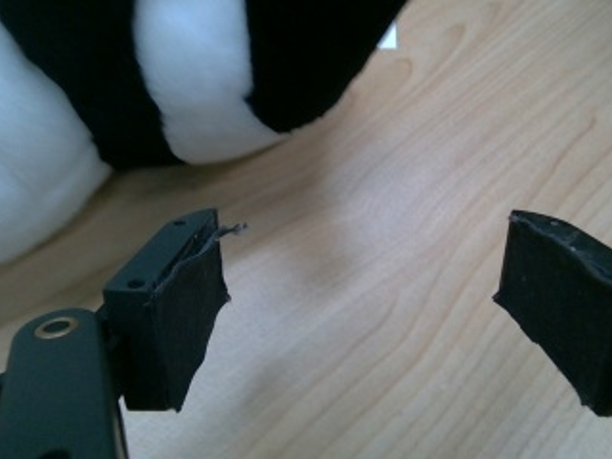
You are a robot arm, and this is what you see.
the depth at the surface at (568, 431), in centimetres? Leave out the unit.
14.3
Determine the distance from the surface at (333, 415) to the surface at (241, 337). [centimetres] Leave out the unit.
4.3
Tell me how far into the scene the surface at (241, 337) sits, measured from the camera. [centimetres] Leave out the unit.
15.6
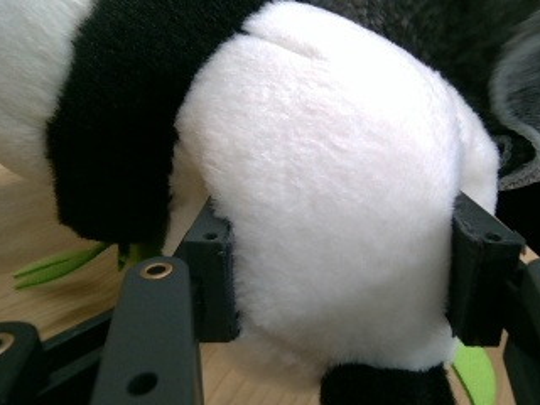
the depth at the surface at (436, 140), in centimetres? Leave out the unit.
8.2
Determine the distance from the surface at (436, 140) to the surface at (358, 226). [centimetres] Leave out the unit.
2.7
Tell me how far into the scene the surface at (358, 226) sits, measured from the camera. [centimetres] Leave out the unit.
8.0
